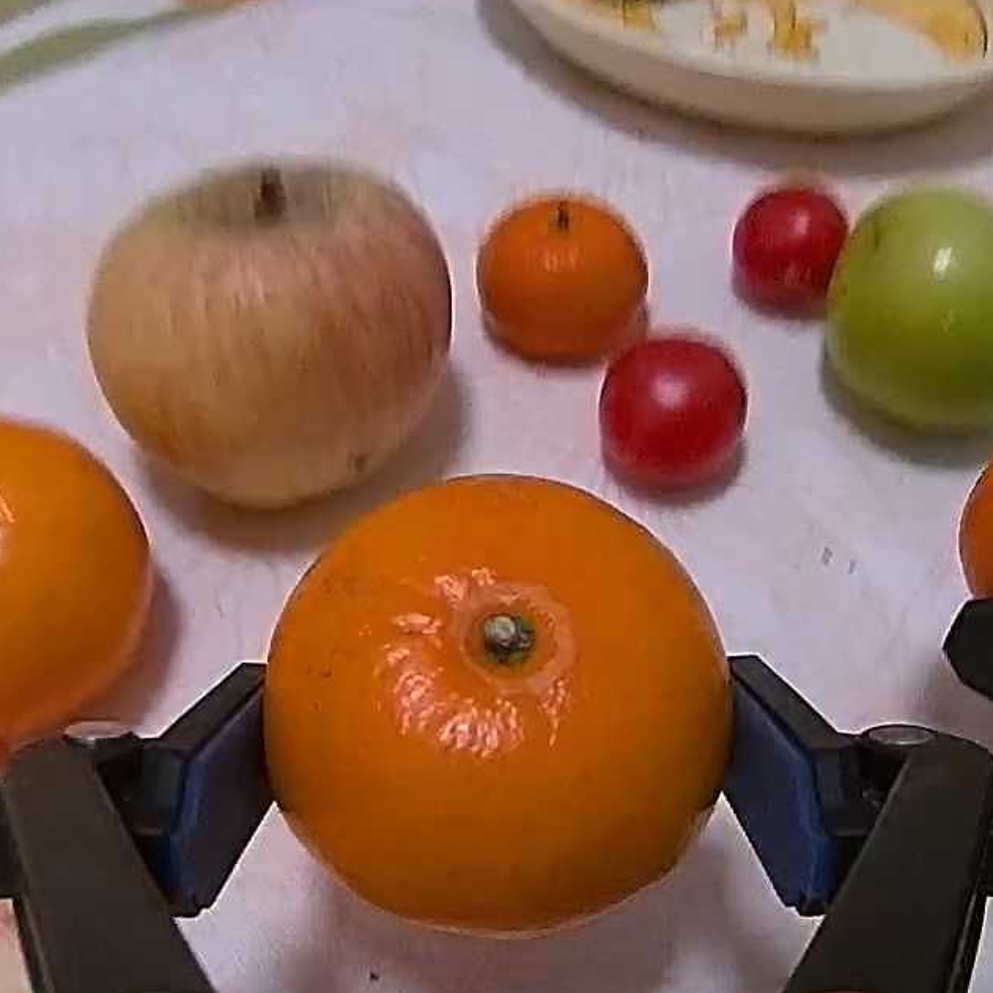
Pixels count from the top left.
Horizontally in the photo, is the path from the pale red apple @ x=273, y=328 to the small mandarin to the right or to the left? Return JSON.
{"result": "right"}
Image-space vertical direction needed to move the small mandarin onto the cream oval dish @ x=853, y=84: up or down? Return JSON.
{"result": "up"}
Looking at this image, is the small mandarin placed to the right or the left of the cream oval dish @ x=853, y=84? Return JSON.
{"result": "left"}
